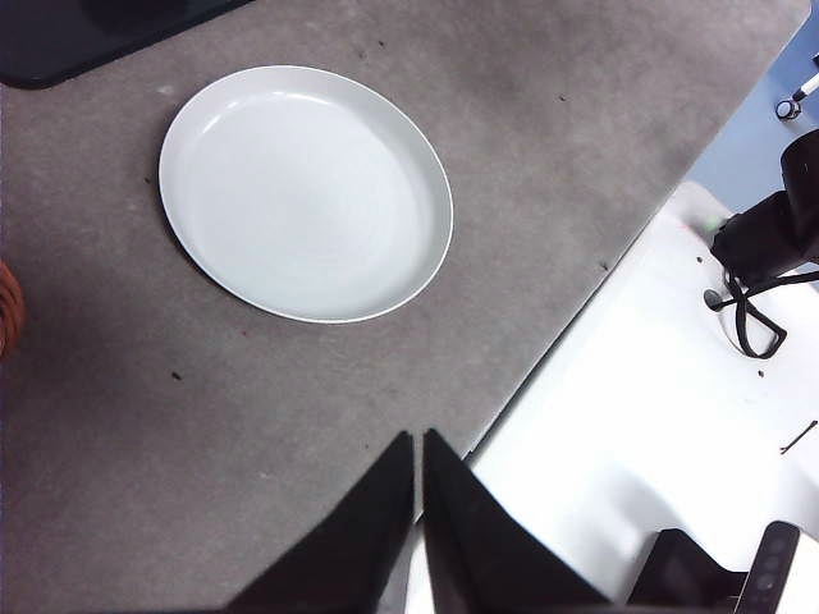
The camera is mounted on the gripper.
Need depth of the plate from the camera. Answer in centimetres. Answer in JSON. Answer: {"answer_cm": 38.4}
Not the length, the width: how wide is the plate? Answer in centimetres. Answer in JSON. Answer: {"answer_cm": 18.7}
